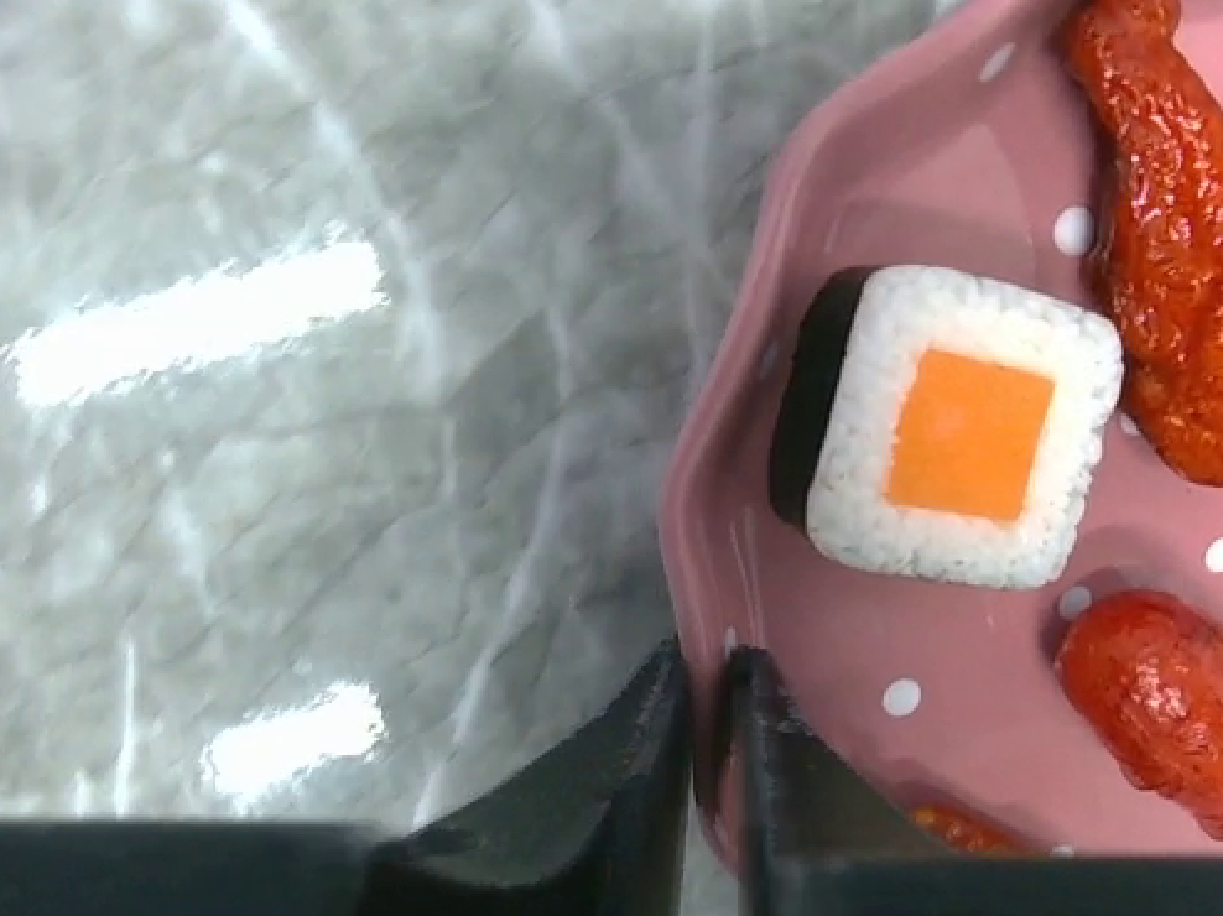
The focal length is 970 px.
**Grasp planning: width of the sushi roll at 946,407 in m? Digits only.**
0.044

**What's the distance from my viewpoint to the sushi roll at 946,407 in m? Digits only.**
0.126

